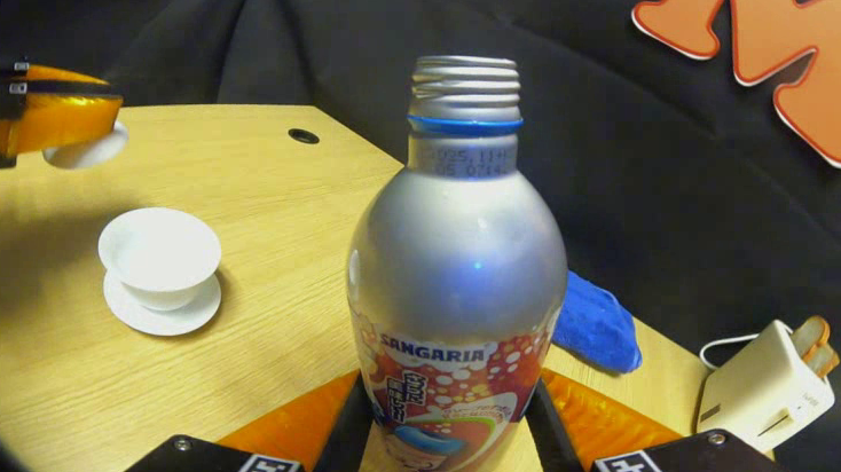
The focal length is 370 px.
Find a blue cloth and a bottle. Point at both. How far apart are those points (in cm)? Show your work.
Blue cloth: pixel (602, 351), depth ≈ 33.9 cm
Bottle: pixel (458, 265), depth ≈ 7.6 cm
Difference in the image plane ≈ 22.3 cm
Depth difference = 33.9 - 7.6 = 26.3 cm
Distance = √(difference in the image plane² + depth difference²) = √(22.3² + 26.3²) = 34.5 cm
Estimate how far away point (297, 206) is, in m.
0.386
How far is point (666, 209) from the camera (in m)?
0.386
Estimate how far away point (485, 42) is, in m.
0.435
